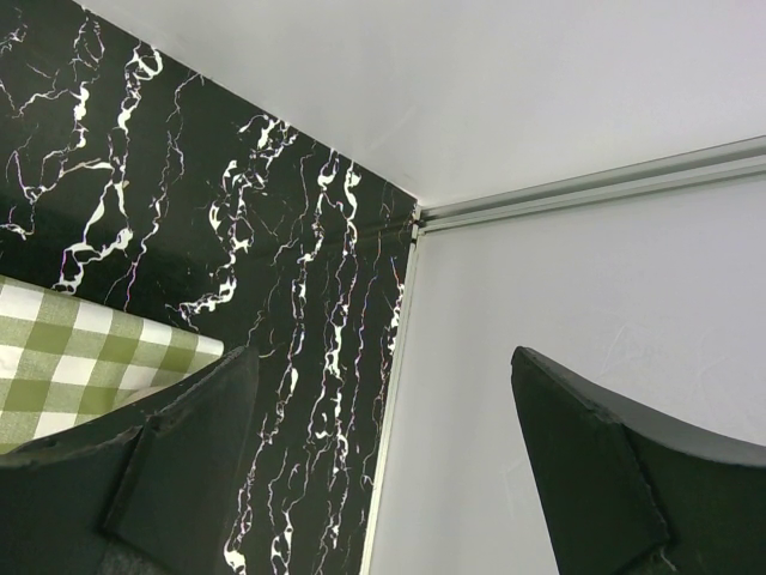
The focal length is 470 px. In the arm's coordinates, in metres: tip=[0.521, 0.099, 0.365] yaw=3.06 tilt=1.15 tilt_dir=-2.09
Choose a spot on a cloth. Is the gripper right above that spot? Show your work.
Cloth: pixel (76, 356)
Spot straight below the gripper: (115, 348)
Offset right in the image ≈ -0.027 m
Offset up in the image ≈ -0.006 m
Image right, in the arm's axes = (cos(yaw), sin(yaw)) = (cos(3.06), sin(3.06)) = (-0.997, 0.082)
Image up, in the arm's axes = (-sin(yaw), cos(yaw)) = (-0.082, -0.997)
Move = offset right * image right + offset up * image up = -0.027 * (-0.997, 0.082) + (-0.006) * (-0.082, -0.997) = (0.027, 0.004) m
Goal = tip + move = (0.521, 0.099) + (0.027, 0.004) = (0.548, 0.103) m
Distance to move = sqrt(0.027^2 + 0.004^2) = 0.027 m
Lined up (within 0.02 m)? 0.027 >= 0.02, so no
